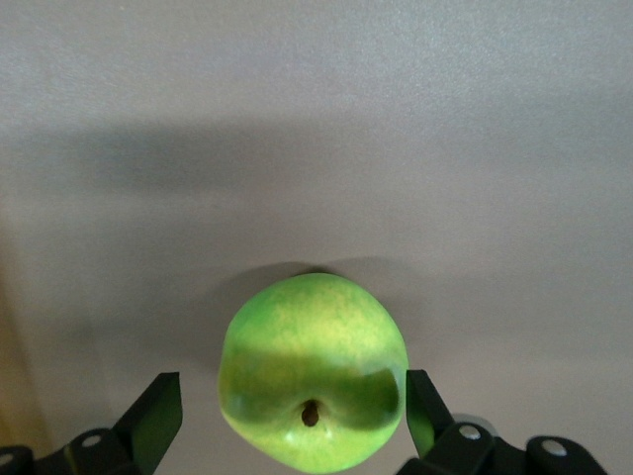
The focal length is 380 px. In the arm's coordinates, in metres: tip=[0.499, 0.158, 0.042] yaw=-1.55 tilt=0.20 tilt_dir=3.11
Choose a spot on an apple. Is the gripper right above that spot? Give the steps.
Apple: at (312, 371)
Going straight down, the gripper lands at: (293, 378)
Gap right in the picture ≈ 0.008 m
Gap up in the picture ≈ 0.022 m
Picture right, in the arm's axes = (cos(yaw), sin(yaw)) = (cos(-1.55), sin(-1.55)) = (0.021, -1.000)
Picture up, in the arm's axes = (-sin(yaw), cos(yaw)) = (1.000, 0.021)
Move = gap right * picture right + gap up * picture up = 0.008 * (0.021, -1.000) + 0.022 * (1.000, 0.021) = (0.022, -0.008) m
Target = tip + move = (0.499, 0.158) + (0.022, -0.008) = (0.521, 0.150) m
Length of the move = sqrt(0.022^2 + (-0.008)^2) = 0.023 m
Lined up (within 0.02 m)? 0.023 >= 0.02, so no
